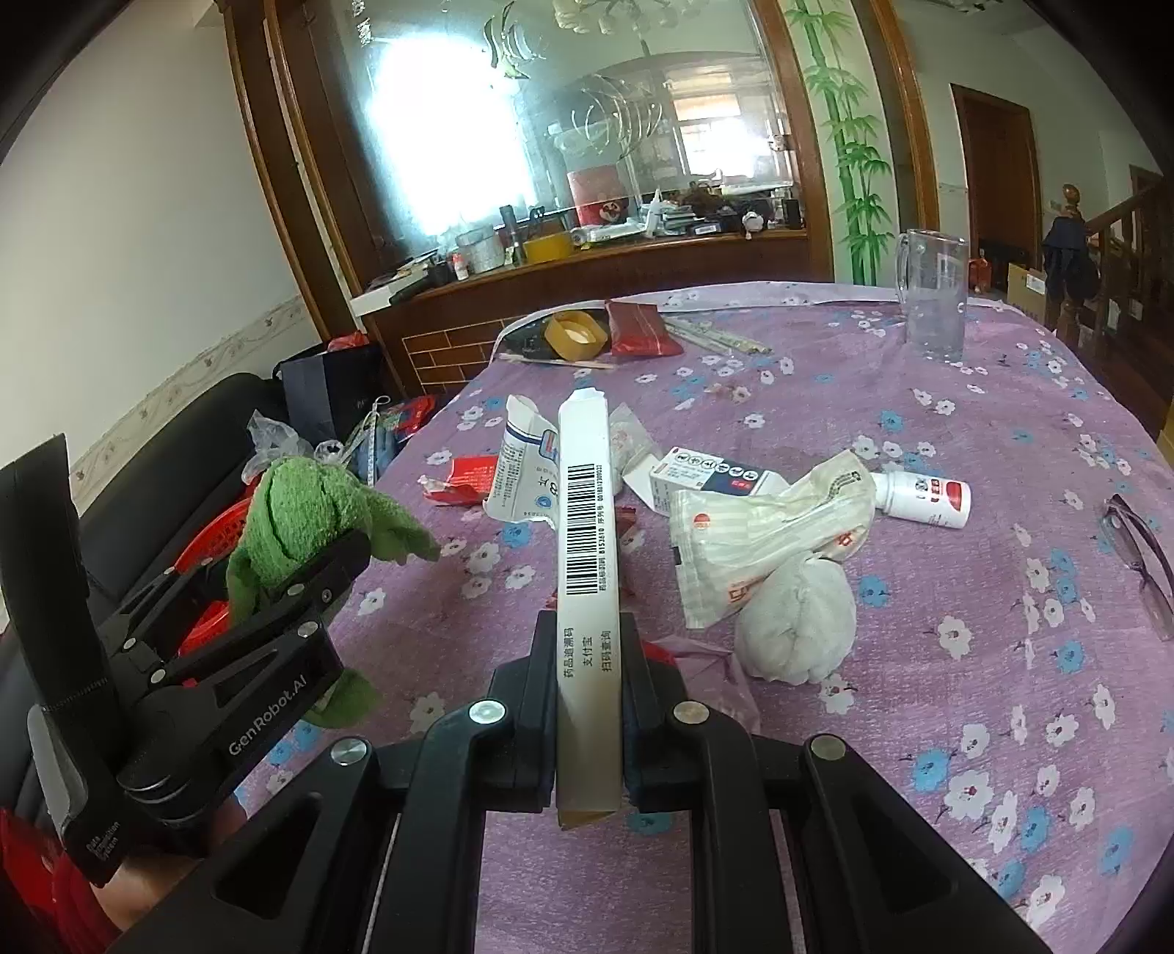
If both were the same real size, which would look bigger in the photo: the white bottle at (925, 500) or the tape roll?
The white bottle
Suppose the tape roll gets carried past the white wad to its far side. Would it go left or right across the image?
Right
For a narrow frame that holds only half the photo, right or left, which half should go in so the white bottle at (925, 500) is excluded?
Left
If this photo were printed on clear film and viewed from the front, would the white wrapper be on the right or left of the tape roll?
Right
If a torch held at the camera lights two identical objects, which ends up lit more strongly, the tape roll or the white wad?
The white wad
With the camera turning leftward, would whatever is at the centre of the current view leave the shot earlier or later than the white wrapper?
Later
